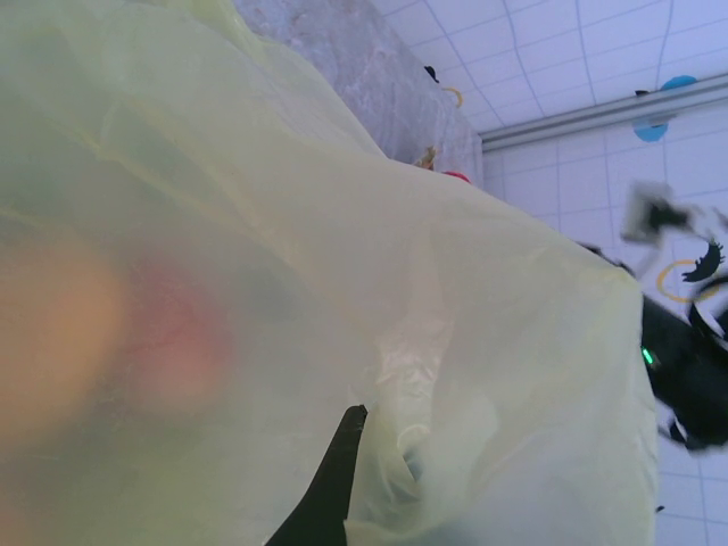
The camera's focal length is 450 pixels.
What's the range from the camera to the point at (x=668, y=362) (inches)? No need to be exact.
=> Roughly 12 in
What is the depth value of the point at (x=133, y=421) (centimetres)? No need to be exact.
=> Roughly 22 cm
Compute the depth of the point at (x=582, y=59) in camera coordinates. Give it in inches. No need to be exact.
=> Roughly 25 in
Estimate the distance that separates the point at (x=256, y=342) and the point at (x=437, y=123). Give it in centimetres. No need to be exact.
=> Roughly 45 cm
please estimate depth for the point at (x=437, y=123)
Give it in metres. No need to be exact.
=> Roughly 0.62 m
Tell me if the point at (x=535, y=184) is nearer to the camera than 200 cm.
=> Yes
